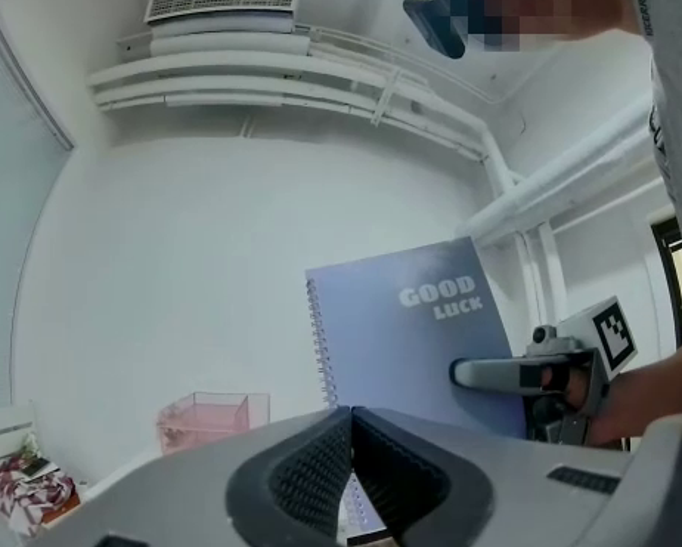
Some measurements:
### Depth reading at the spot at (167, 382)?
0.8 metres

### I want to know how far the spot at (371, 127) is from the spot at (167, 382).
2.2 metres

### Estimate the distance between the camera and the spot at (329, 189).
1.4 metres

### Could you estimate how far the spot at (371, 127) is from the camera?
1.8 metres

